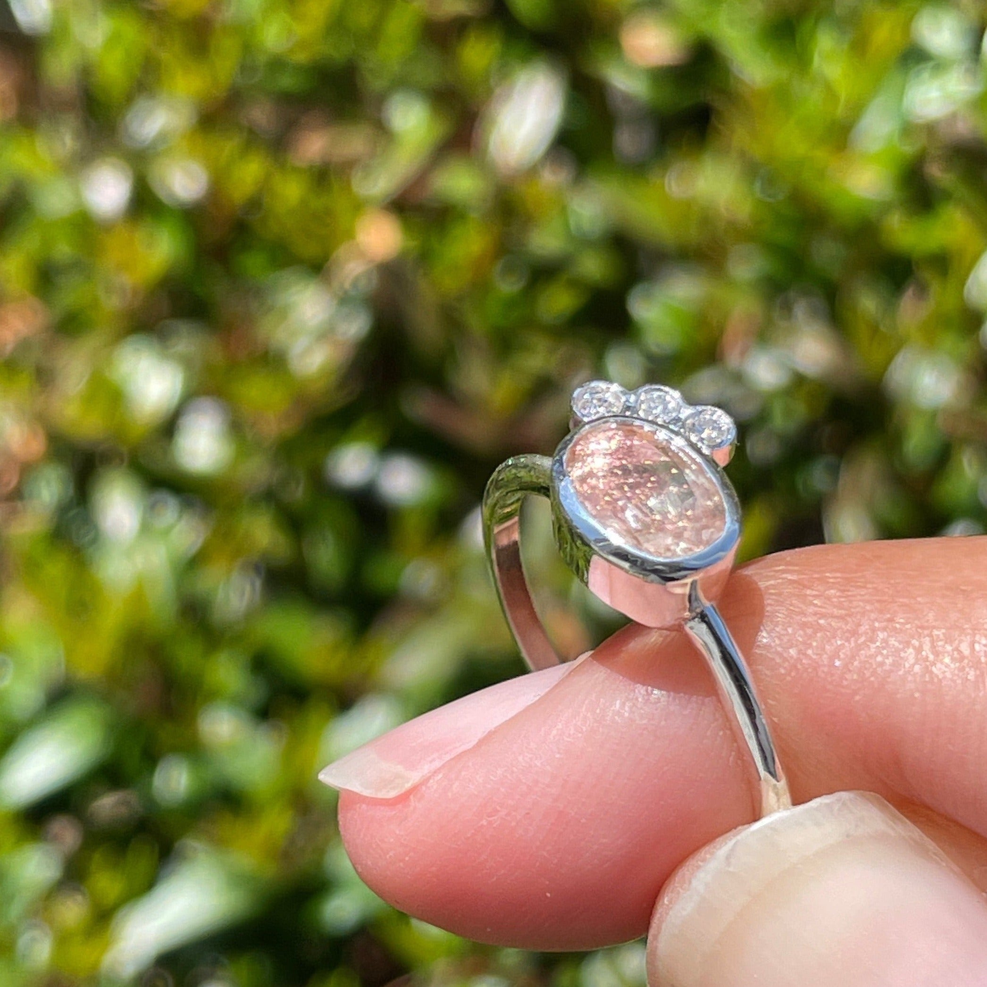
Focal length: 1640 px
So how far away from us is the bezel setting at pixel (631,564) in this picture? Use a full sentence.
The photo places the bezel setting at pixel (631,564) at a depth of 0.077 metres.

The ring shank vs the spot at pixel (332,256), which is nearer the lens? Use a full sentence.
Between the ring shank and the spot at pixel (332,256), the one that comes first in depth is the ring shank.

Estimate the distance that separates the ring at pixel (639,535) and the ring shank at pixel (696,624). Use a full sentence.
Measured point to point, the ring at pixel (639,535) and the ring shank at pixel (696,624) are 0.005 metres apart.

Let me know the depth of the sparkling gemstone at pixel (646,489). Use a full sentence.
Judging by eye, the sparkling gemstone at pixel (646,489) is 0.081 metres from the camera.

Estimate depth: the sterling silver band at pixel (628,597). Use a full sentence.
From where the picture was taken, the sterling silver band at pixel (628,597) is about 0.079 metres away.

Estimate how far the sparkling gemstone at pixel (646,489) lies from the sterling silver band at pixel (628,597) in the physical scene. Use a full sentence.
The distance separating the sterling silver band at pixel (628,597) and the sparkling gemstone at pixel (646,489) is roughly 0.006 metres.

